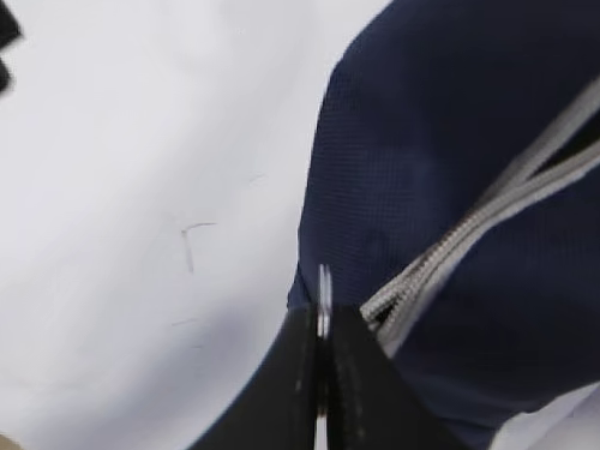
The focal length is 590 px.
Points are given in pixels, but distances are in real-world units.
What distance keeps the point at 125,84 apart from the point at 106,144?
0.053m

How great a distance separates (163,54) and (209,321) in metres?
0.216

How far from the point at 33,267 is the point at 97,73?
155mm

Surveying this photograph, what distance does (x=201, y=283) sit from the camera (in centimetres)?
36.1

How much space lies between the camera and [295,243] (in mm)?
365

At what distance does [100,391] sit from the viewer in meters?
0.343

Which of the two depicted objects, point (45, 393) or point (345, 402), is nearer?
point (345, 402)

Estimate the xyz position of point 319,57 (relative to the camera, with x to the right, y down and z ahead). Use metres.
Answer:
(0.015, -0.124, 0.435)

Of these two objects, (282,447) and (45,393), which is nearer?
(282,447)

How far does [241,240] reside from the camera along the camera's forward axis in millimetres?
371

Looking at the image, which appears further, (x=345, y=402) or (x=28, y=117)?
(x=28, y=117)

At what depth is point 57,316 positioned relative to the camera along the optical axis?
368mm

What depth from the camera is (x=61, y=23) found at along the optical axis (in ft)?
1.567

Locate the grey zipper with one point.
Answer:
(504, 190)

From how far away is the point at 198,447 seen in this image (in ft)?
0.239

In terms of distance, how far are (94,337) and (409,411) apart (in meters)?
0.313

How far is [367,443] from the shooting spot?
0.237 ft

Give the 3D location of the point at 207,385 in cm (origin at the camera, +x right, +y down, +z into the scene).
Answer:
(-5.2, 9.0, 33.5)
